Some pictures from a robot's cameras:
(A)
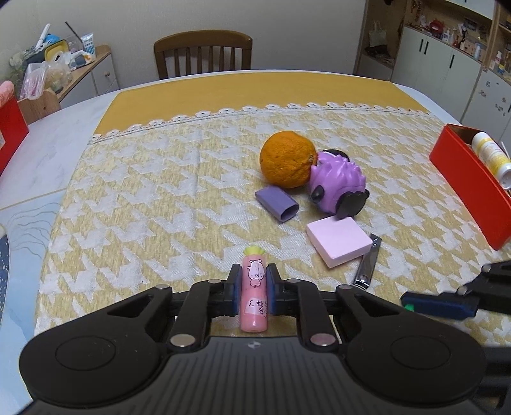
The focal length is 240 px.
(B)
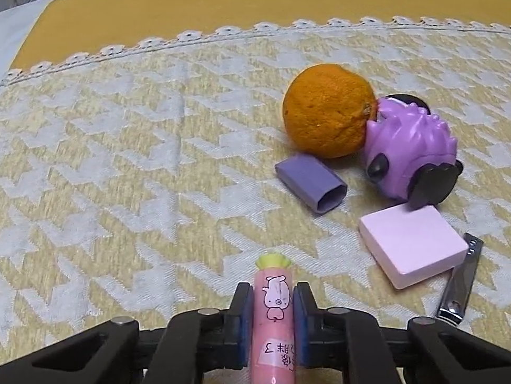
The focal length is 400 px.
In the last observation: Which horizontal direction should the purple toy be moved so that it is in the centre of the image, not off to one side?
left
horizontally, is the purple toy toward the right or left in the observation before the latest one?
right
